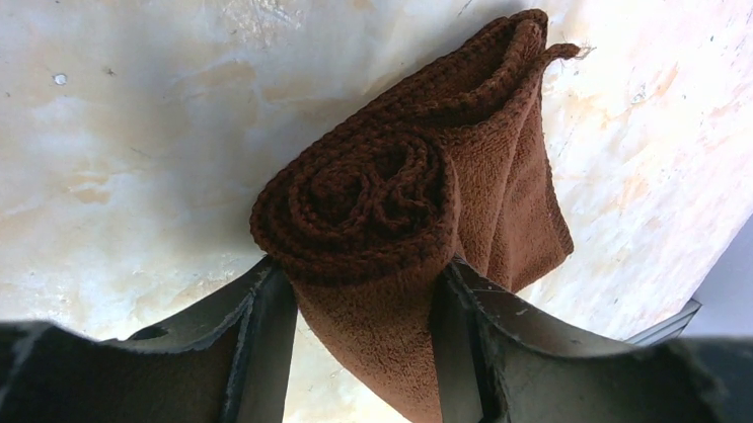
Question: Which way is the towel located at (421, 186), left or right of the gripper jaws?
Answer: right

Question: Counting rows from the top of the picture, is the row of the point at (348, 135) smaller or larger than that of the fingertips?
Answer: smaller

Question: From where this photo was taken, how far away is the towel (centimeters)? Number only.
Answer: 12.4

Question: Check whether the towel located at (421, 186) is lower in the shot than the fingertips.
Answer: no

